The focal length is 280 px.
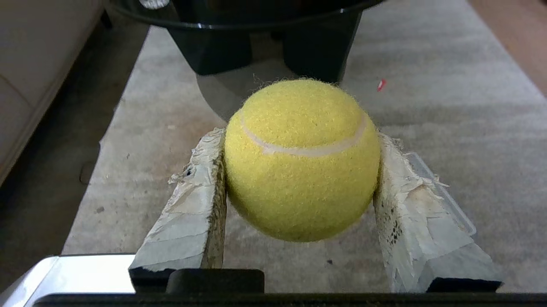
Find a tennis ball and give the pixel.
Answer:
(302, 160)

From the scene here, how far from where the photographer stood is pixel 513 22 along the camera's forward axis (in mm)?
1173

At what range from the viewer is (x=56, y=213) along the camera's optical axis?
83.9cm

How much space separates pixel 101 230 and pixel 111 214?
0.049 metres

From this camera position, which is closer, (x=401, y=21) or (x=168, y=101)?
(x=168, y=101)

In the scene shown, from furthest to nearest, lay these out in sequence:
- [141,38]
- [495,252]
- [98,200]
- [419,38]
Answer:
[141,38] → [419,38] → [98,200] → [495,252]

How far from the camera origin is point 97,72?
1.193m

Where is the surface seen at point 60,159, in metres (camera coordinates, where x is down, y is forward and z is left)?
(0.007, 0.951, 0.740)

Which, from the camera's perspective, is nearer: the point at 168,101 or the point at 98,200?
the point at 98,200

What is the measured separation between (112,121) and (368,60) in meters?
1.016

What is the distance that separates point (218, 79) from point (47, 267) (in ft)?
2.705

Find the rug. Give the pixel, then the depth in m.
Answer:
[448,128], 0.891 m

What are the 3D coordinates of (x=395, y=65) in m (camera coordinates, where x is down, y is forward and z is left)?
(-0.358, 1.074, -0.472)

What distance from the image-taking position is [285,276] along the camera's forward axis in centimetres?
69.0

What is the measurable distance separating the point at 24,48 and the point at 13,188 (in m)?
0.446

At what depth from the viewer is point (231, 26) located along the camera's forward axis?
0.534 m

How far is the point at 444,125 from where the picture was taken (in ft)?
2.950

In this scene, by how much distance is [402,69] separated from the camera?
3.472 ft

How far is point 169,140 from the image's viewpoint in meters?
0.961
